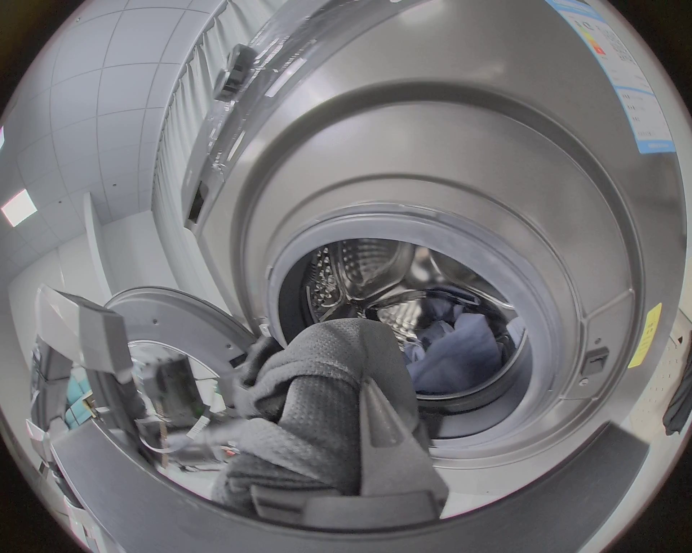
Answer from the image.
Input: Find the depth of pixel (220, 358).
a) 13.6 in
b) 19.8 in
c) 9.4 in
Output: c
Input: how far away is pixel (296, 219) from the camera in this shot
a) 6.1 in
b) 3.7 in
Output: a
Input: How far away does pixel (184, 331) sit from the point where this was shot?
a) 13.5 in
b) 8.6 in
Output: b
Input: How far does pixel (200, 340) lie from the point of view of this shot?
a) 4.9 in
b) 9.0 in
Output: b
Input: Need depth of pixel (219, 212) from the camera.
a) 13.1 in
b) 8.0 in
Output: b
